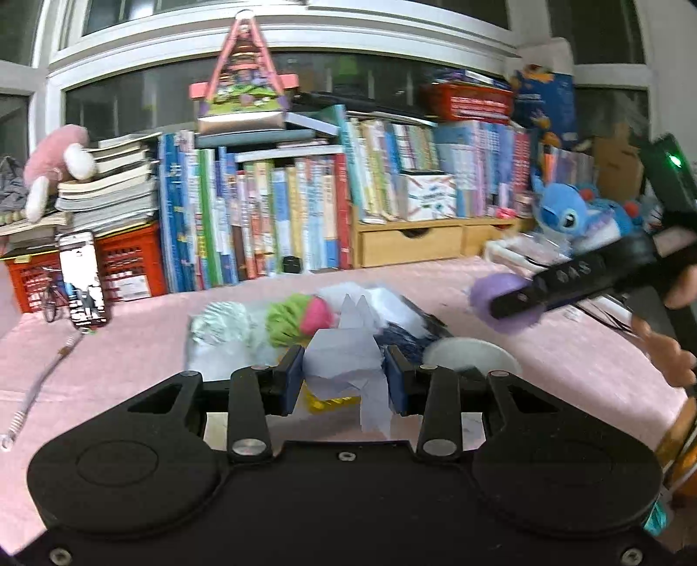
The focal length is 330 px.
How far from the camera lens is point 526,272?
0.601 metres

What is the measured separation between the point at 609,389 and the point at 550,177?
1.917 feet

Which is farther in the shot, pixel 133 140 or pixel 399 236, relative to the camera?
pixel 399 236

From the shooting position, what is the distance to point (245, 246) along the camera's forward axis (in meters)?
0.602

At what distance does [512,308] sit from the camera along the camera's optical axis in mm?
222

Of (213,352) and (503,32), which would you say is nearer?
(213,352)

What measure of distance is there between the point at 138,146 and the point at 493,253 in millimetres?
739

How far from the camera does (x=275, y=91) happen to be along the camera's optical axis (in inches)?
22.33

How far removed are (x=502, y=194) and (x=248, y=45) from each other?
0.686 m

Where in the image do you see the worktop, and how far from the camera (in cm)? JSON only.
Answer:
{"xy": [144, 348], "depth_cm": 38.2}

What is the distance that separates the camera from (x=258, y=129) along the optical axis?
1.780 feet

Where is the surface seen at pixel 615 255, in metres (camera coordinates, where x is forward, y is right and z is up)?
(0.140, 0.155, 0.011)

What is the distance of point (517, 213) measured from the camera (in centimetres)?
72.8

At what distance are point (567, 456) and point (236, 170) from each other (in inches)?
23.66

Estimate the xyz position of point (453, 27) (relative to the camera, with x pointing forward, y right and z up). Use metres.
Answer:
(0.650, 0.285, 0.662)

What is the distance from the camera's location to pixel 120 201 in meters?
0.437

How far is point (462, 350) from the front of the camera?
0.258 m

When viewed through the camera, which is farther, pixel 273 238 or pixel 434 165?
pixel 434 165
